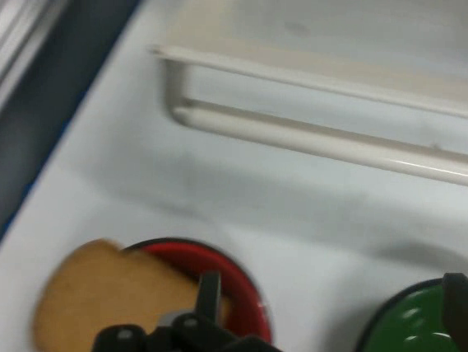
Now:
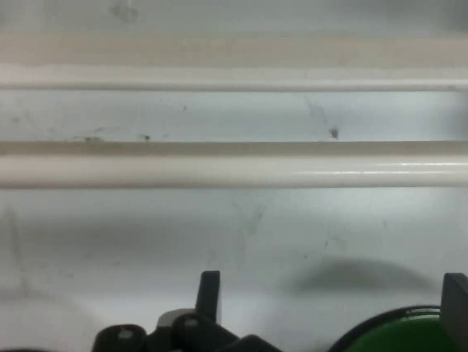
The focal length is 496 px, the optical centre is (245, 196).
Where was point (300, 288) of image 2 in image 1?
[380, 254]
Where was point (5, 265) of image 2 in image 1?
[179, 190]
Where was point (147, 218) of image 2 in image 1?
[279, 180]
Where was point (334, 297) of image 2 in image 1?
[404, 267]
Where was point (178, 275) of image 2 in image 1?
[293, 224]
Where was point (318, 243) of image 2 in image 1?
[400, 226]
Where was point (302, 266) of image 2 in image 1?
[384, 240]
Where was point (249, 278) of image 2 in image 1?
[344, 238]
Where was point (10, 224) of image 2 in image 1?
[187, 163]
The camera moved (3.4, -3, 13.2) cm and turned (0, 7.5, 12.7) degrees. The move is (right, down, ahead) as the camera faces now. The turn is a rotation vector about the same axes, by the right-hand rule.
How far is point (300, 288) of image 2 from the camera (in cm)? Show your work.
In image 1: (380, 254)
Lens distortion: small
Corrected for the turn = (380, 254) rotated by (0, -7.5, -12.7) degrees = (322, 229)
Shift in y = 229 - 288 = -59 px
Pixels from centre = 229 - 196 = 33 px
Depth = (focal length · move down - pixels from centre · move ahead) / shift = (496 · (-3) - 33 · 13.2) / (-59) = (-1488 - 435.6) / (-59) = -1923.6 / (-59) = 32.6 cm
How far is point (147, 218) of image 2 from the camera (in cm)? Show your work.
In image 1: (279, 180)
Lens distortion: small
Corrected for the turn = (279, 180) rotated by (0, -7.5, -12.7) degrees = (210, 180)
Shift in x = 210 - 147 = 63 px
Pixels from centre = 210 - 245 = -35 px
Depth = (focal length · move right - pixels from centre · move ahead) / shift = (496 · 3.4 - (-35) · 13.2) / 63 = (1686.4 - (-462)) / 63 = 2148.4 / 63 = 34.1 cm
